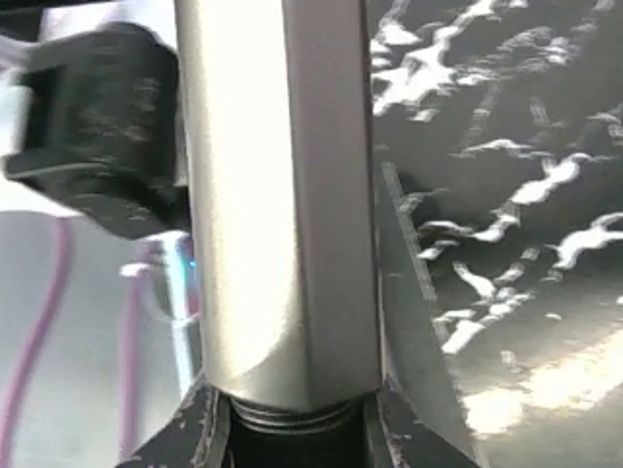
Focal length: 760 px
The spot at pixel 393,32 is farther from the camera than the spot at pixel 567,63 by 7.5 cm.
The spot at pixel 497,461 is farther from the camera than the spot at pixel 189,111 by 20.6 cm.
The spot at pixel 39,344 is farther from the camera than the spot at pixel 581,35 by 23.6 cm.
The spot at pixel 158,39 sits 35.2 cm from the camera.
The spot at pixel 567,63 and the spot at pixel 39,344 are 42.9 cm apart.
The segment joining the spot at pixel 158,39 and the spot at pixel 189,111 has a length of 25.8 cm.
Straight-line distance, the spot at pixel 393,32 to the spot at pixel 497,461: 23.1 cm.
